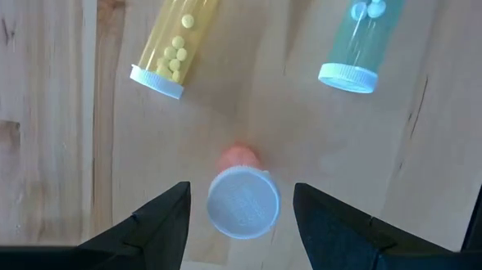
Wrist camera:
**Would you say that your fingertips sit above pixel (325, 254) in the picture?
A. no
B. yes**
B.

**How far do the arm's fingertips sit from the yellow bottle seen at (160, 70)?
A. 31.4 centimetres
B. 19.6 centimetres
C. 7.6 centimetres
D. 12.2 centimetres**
C.

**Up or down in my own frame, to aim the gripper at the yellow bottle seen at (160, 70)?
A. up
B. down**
A.

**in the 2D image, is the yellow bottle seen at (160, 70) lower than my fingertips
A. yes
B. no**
B.

